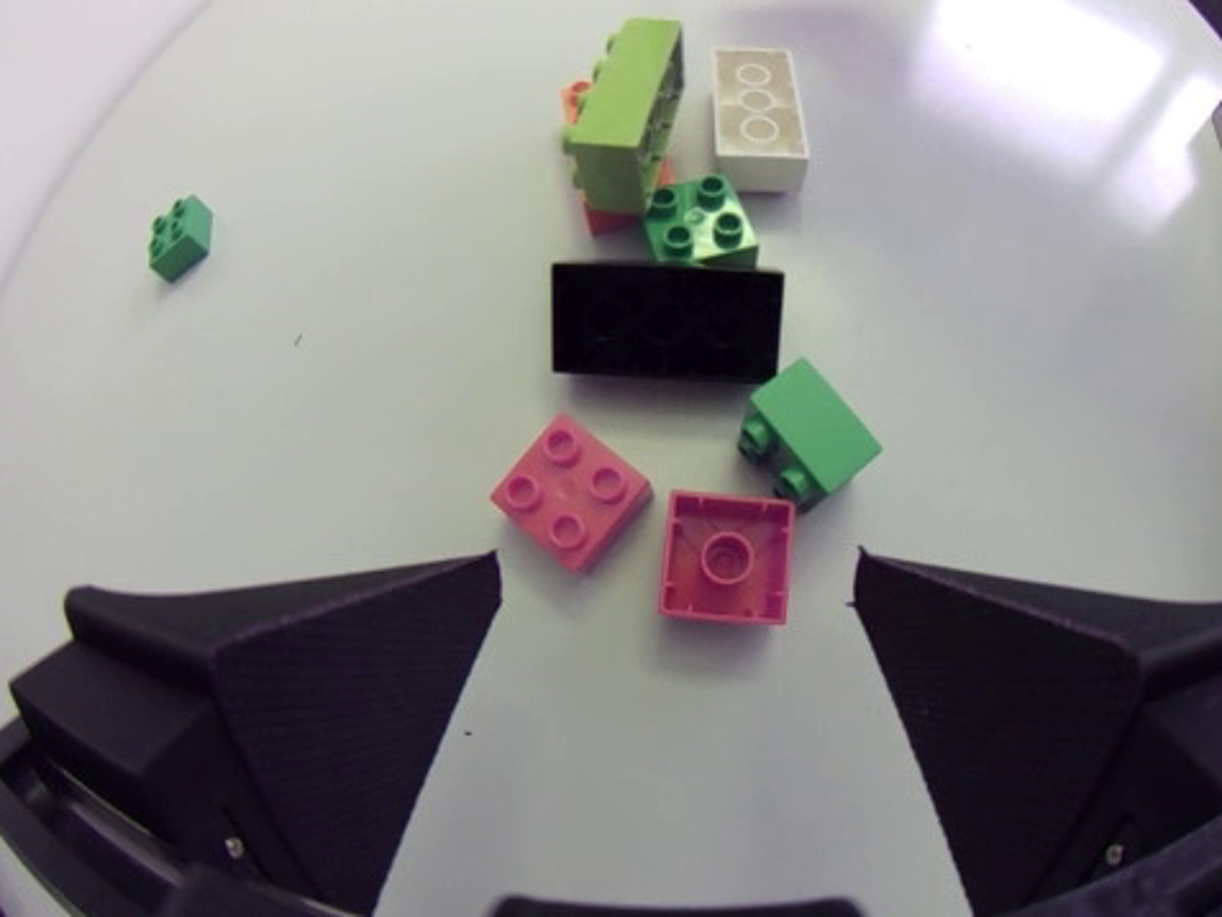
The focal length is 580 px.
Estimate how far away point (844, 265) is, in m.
0.19
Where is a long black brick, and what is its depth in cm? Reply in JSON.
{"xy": [664, 324], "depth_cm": 15.9}
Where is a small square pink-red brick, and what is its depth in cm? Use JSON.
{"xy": [570, 493], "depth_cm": 15.0}
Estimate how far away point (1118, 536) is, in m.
0.15
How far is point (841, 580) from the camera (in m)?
0.16
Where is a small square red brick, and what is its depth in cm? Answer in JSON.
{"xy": [726, 557], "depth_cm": 14.4}
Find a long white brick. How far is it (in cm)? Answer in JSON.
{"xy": [757, 116], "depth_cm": 18.5}
